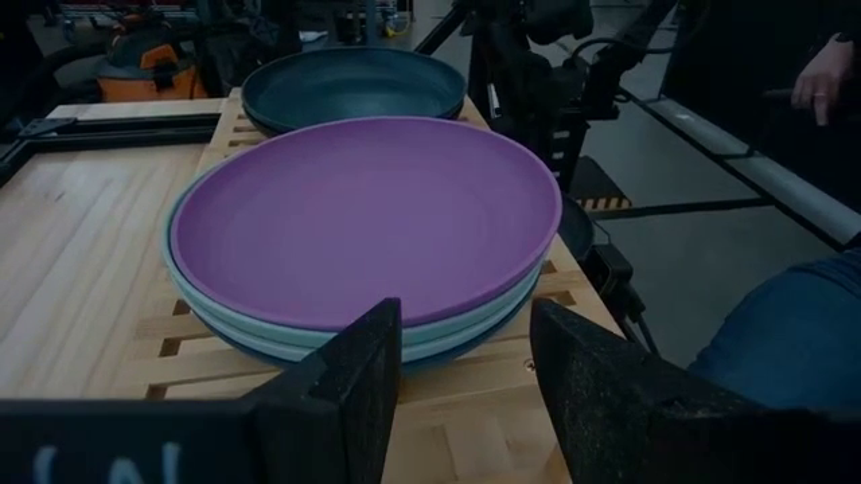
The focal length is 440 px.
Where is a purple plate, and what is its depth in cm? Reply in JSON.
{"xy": [369, 209], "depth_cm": 26.9}
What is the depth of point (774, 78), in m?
2.14
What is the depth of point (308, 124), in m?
0.41
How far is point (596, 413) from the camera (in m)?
0.07
